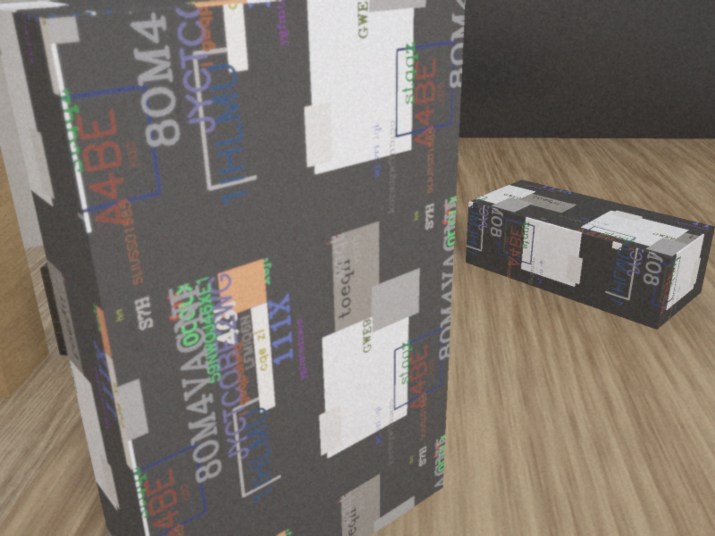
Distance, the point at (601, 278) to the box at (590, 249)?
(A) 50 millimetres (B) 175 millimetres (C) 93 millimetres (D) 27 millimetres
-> (D)
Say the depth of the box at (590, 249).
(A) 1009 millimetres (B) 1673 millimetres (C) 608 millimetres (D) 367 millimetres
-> (C)
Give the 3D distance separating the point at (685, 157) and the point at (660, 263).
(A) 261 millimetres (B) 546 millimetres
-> (B)
